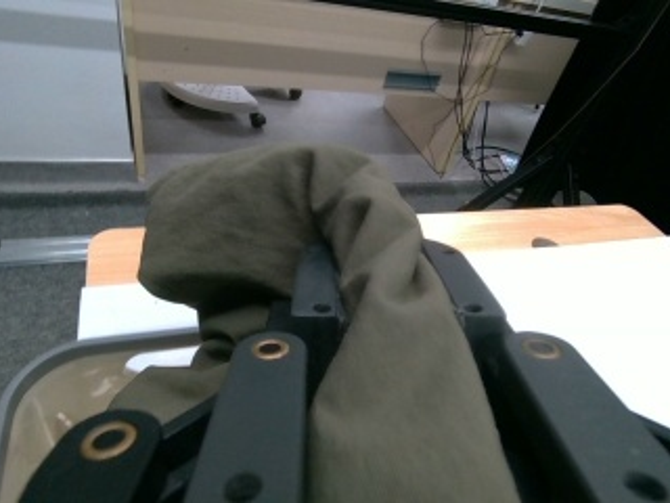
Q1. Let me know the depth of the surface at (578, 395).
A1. Approximately 63 mm

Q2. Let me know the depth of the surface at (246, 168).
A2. Approximately 117 mm

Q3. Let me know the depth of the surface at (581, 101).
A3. Approximately 1420 mm

